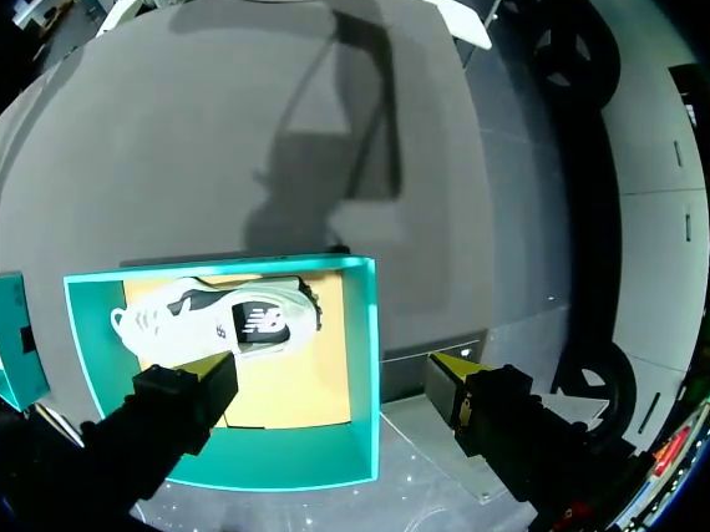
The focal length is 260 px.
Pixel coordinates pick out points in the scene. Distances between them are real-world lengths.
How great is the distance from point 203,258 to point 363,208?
0.806 ft

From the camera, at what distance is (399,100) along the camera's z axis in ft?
1.25

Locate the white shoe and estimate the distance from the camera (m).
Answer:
(223, 325), 0.249 m

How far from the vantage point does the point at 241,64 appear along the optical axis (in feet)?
1.04

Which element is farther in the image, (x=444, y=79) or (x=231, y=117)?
(x=444, y=79)

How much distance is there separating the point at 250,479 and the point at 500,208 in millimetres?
1576

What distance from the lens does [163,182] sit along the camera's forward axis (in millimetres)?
311

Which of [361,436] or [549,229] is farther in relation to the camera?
[549,229]

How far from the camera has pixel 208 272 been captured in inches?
8.38

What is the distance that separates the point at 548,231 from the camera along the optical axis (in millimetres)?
1444

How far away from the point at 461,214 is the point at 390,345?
248 millimetres

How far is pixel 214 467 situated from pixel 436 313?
0.43 meters

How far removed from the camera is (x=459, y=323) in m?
0.43

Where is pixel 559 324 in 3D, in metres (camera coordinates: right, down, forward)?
(1.600, 0.461, 1.556)

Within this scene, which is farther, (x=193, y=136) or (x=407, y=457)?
(x=407, y=457)

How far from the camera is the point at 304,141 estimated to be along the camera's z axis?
1.166ft

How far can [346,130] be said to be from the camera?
368mm

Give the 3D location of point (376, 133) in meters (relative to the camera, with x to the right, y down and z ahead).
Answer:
(0.036, -0.208, 0.378)
